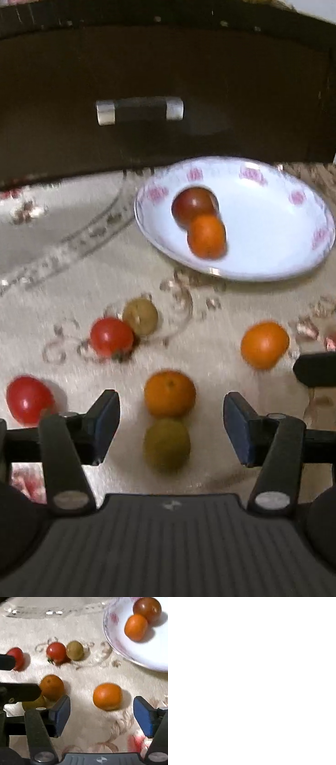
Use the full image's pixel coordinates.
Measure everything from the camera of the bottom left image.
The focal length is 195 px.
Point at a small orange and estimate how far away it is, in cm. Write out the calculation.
Pixel: (136, 628)
Edges: (130, 640), (141, 615)
Size in pixels = sqrt((141 - 130)^2 + (640 - 615)^2) = 27 px
Actual size ≈ 3.7 cm
Depth = focal length * actual size / size in pixels = 195 * 3.7 / 27 = 26.7 cm
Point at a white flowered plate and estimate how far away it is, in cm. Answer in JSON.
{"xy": [167, 667], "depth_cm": 21.3}
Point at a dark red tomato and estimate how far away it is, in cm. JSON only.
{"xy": [148, 609], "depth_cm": 26.4}
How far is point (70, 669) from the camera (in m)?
0.263
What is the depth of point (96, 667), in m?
0.259
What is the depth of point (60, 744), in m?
0.196
